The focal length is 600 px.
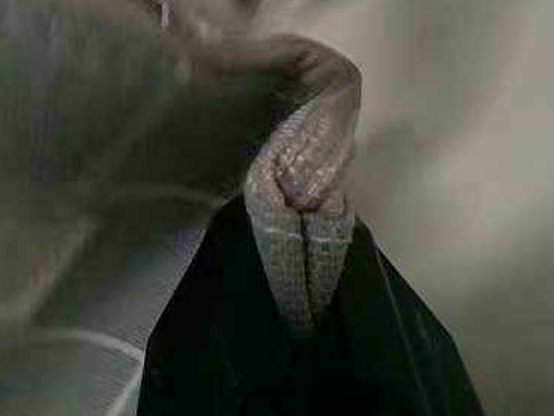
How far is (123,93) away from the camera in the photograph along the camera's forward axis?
69mm

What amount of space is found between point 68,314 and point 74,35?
0.042 meters

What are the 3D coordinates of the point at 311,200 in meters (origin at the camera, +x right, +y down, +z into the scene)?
(0.004, -0.001, 0.067)

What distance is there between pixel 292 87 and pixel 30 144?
35 millimetres

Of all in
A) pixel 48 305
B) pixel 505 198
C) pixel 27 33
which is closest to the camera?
pixel 27 33

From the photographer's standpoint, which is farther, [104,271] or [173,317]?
[104,271]

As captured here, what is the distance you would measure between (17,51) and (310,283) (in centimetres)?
4.0

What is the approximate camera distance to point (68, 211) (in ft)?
0.251

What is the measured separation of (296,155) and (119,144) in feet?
0.075

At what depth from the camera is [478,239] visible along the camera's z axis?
108 millimetres

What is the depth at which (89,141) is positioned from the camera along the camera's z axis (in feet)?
0.233

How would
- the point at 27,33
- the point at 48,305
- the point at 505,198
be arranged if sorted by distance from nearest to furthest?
the point at 27,33 < the point at 48,305 < the point at 505,198

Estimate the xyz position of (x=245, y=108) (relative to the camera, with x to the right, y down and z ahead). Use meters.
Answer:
(-0.004, -0.013, 0.079)

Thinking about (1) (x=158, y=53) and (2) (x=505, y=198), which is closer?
(1) (x=158, y=53)

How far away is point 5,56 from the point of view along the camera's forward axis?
6.0 cm

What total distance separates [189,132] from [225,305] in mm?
26

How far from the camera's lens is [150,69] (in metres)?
0.068

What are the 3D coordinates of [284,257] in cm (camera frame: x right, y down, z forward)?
(0.1, 0.5, 6.5)

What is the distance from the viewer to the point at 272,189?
0.067 m

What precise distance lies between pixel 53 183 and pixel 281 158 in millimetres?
29

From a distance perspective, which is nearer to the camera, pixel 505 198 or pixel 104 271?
pixel 104 271

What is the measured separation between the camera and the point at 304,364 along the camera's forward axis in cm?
6.6

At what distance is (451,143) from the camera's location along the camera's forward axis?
12.0 cm
